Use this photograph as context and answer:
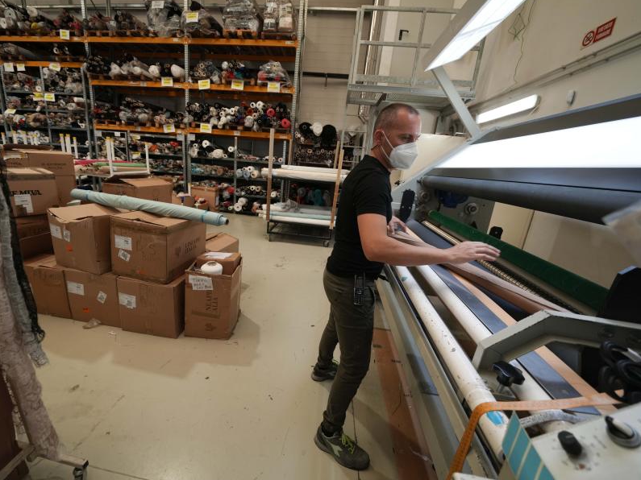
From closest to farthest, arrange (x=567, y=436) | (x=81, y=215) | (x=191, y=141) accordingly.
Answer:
(x=567, y=436) < (x=81, y=215) < (x=191, y=141)

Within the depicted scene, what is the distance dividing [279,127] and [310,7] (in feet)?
7.54

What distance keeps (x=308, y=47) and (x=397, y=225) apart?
4.82 m

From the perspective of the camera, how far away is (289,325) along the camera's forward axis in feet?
6.63

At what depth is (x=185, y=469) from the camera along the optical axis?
41.8 inches

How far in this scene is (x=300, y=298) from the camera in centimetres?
240

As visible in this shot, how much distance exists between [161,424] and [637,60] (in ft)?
11.0

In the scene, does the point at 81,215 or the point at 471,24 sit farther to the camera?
the point at 81,215

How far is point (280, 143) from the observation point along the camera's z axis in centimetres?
499

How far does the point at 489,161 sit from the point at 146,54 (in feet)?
20.1

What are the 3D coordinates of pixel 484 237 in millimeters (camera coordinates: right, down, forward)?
(895, -15, 1622)

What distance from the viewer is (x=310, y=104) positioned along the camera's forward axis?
17.0ft

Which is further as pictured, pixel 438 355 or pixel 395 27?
pixel 395 27

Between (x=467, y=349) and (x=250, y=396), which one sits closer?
(x=467, y=349)

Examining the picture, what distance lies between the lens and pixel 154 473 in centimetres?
103

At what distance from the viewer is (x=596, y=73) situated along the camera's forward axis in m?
2.13

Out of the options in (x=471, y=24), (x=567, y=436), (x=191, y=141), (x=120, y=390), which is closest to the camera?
(x=567, y=436)

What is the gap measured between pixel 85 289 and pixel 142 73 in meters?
4.01

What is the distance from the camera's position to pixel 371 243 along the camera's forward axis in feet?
3.00

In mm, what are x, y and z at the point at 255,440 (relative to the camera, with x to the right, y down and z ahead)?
(-301, 890, 1207)

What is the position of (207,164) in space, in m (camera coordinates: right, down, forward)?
(-2.15, -1.42, 4.90)

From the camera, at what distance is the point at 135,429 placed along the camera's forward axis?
1.16 metres

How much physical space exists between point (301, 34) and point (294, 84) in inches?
30.5
